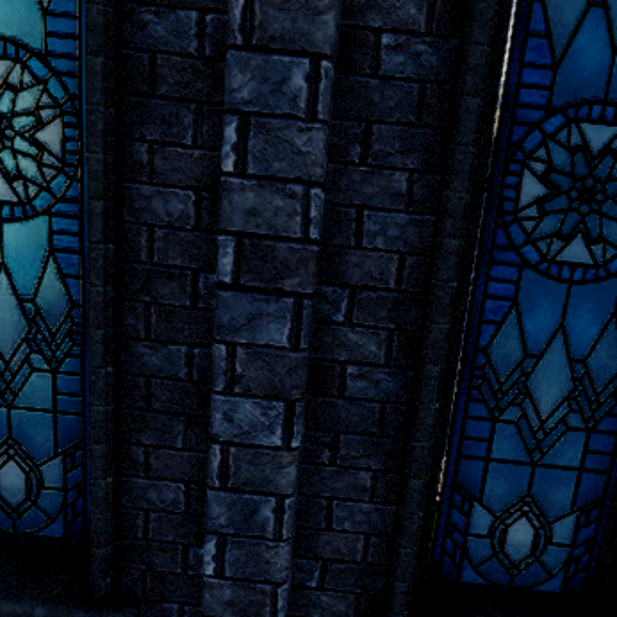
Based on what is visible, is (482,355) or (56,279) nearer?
(482,355)

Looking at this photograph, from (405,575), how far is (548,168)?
2.22 metres

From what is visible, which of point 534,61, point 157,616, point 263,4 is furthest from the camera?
point 157,616

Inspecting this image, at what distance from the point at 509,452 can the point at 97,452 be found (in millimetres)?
2224

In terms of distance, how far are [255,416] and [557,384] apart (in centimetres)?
165

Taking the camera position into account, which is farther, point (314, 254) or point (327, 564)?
point (327, 564)

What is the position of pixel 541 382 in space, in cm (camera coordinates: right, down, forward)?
(128, 42, 302)

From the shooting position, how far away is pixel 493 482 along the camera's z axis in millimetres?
3094

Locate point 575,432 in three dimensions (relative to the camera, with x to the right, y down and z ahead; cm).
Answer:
(150, 70, 302)

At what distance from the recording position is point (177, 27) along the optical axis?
2.83 meters

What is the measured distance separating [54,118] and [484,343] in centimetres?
249

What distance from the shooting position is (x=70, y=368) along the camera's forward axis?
330 centimetres

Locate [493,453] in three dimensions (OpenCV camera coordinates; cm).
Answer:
(105, 84, 308)

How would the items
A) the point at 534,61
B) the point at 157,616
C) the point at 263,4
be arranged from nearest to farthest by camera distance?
the point at 263,4, the point at 534,61, the point at 157,616

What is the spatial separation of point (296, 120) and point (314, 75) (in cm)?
18

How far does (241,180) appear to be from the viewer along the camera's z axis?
259 cm

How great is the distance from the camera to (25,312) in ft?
10.8

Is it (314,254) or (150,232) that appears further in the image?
(150,232)

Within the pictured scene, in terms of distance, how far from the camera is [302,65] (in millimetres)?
2517

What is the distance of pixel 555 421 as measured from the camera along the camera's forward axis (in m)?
3.03

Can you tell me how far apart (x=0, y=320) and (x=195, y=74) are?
5.59 ft

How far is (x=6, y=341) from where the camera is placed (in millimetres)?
3326

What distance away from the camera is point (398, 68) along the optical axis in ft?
8.97
